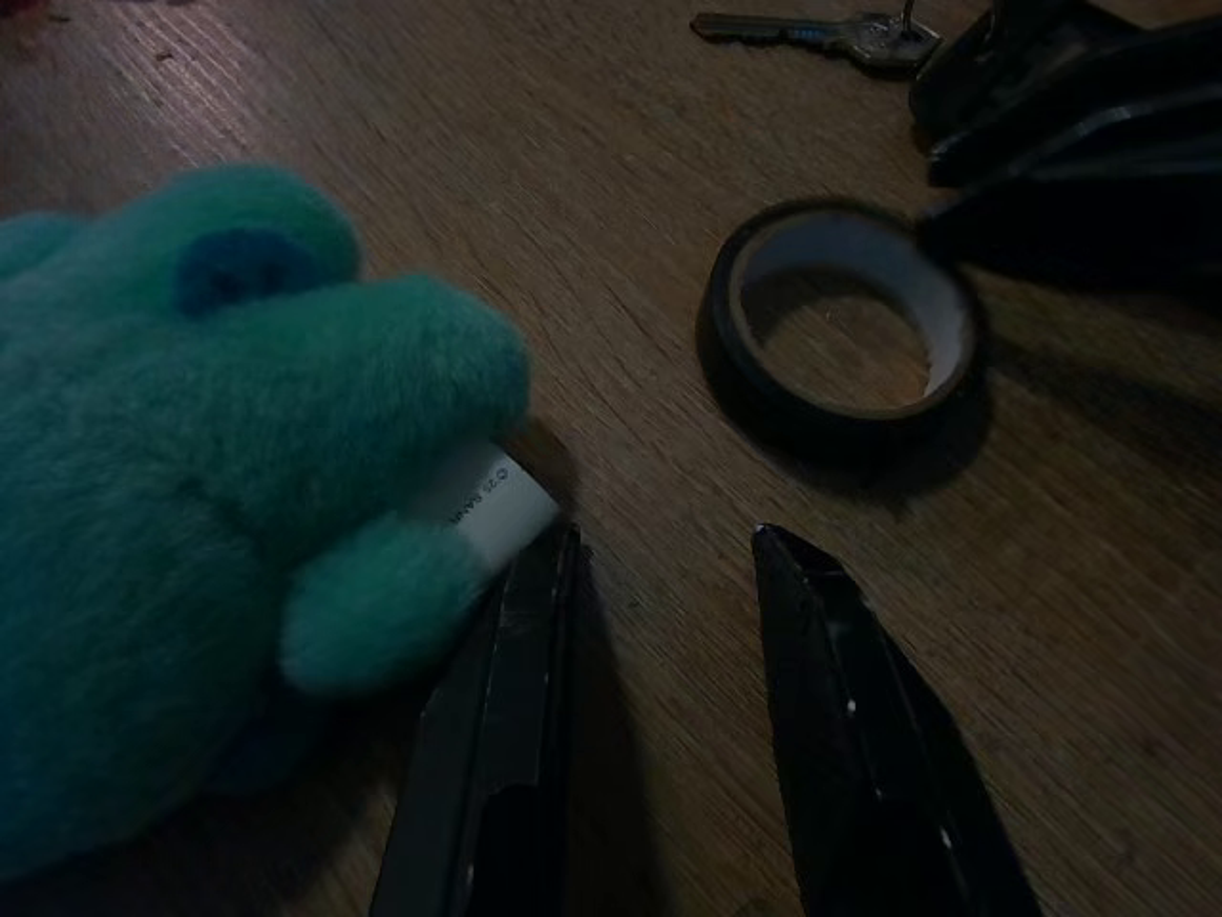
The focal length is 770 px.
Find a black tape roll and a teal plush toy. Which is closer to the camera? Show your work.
Black tape roll: pixel (829, 237), depth ~ 14.0 cm
Teal plush toy: pixel (226, 409), depth ~ 7.9 cm
Comparison: 7.9 < 14.0
Answer: teal plush toy
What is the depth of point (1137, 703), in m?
0.112
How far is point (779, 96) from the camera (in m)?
0.164
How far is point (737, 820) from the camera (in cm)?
10.1
